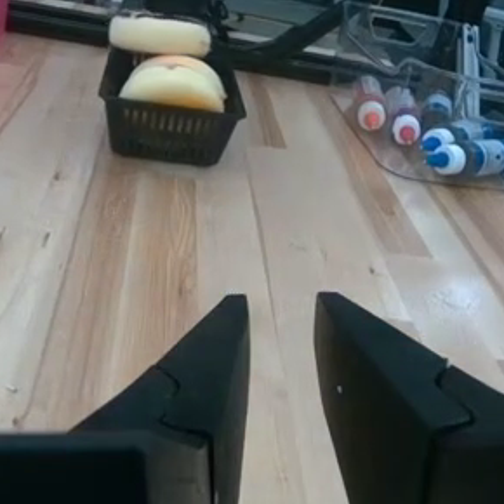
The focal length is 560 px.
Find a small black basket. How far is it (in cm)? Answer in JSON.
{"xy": [157, 132], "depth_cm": 44.4}
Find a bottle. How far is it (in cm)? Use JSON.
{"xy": [473, 159], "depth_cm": 53.4}
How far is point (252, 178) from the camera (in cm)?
47.4
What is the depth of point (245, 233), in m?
0.398
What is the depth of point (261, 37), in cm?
77.4
